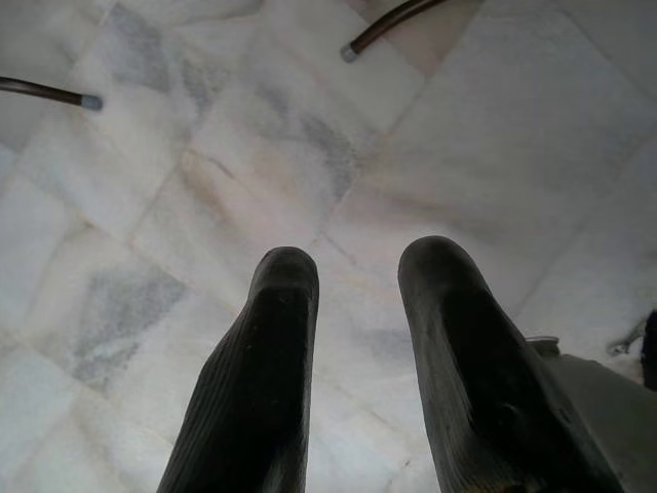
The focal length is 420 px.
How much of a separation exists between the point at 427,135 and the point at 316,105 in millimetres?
185

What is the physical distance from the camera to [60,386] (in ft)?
2.459

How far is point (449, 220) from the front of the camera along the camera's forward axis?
0.654m

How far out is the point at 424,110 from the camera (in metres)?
0.663

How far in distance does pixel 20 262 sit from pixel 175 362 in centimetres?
34.8

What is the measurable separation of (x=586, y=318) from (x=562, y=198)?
182 mm

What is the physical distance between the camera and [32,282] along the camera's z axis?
76.1cm

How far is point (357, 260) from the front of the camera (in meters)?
0.673

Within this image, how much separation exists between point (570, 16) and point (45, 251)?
0.959 meters

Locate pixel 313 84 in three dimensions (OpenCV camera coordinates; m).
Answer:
(-0.027, -0.263, 0.689)

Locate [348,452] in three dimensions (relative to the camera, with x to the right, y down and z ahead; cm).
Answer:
(2.9, 32.8, 66.8)

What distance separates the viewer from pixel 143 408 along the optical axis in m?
0.724

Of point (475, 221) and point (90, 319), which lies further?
point (90, 319)

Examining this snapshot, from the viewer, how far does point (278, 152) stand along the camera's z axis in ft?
2.273

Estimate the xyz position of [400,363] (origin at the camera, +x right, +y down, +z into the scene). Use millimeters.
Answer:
(111, 184, 660)

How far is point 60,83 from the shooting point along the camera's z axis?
777mm

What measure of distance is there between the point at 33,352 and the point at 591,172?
0.982m

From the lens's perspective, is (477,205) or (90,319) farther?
(90,319)

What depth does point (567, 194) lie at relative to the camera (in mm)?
628

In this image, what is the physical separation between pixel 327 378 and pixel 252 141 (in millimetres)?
407
